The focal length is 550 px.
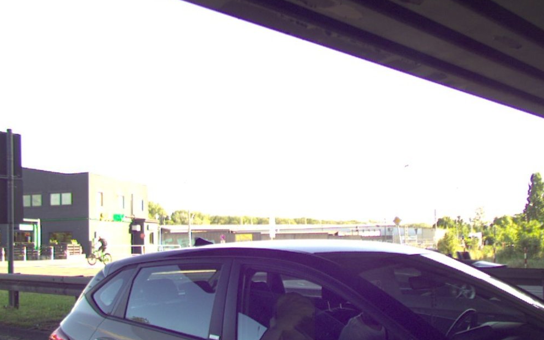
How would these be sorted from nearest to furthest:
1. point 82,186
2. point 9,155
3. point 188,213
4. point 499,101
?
1. point 9,155
2. point 499,101
3. point 82,186
4. point 188,213

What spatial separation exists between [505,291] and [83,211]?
4818 cm

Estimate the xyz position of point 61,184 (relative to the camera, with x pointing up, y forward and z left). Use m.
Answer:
(-1.34, 48.12, 18.55)

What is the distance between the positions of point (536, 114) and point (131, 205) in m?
44.0

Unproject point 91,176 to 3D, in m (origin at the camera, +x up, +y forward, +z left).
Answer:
(-0.62, 48.14, 15.93)

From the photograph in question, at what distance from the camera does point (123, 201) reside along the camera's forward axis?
175 ft

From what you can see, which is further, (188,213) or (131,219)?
(188,213)

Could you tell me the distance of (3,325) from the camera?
8.41 m

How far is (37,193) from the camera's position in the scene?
4901cm

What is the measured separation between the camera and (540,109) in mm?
15784

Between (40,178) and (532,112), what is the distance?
43.5 m

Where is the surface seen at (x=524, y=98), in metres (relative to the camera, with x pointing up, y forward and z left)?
(1.75, 14.80, -6.61)

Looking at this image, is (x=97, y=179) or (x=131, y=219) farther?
(x=131, y=219)

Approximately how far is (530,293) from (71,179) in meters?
49.4

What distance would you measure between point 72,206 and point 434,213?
30.4 meters

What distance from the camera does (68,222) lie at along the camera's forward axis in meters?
47.8

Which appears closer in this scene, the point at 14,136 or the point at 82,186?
the point at 14,136

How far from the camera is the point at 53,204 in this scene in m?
48.5

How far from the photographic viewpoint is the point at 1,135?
11043mm

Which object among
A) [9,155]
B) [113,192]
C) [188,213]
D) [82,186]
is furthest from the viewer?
[188,213]

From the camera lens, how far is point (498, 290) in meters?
2.71

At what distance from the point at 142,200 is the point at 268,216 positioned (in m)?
36.0

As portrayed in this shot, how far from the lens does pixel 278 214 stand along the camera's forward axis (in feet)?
79.2
